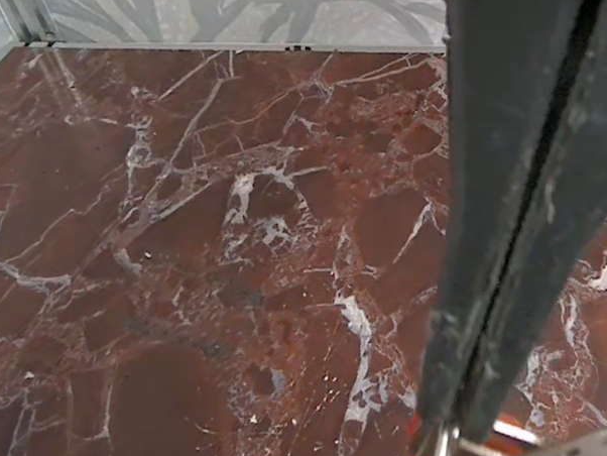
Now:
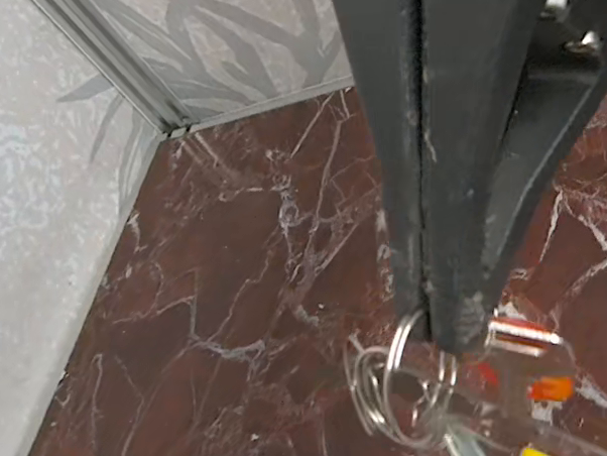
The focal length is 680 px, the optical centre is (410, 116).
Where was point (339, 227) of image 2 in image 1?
[191, 181]
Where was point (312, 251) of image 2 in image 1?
[153, 198]
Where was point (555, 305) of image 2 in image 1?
[397, 309]
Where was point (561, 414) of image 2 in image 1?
[377, 416]
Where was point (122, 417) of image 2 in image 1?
out of view
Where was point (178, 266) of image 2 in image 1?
out of view
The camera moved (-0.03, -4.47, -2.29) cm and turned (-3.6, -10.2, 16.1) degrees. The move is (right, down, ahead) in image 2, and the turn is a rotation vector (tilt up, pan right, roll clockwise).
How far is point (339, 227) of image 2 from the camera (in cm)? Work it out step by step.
Match in image 1: (191, 181)
Lens distortion: small, but non-square pixels can throw off triangulation
Estimated depth ≈ 60.6 cm
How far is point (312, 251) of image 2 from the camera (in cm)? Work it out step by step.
Match in image 1: (153, 198)
Lens distortion: small, but non-square pixels can throw off triangulation
Estimated depth ≈ 60.2 cm
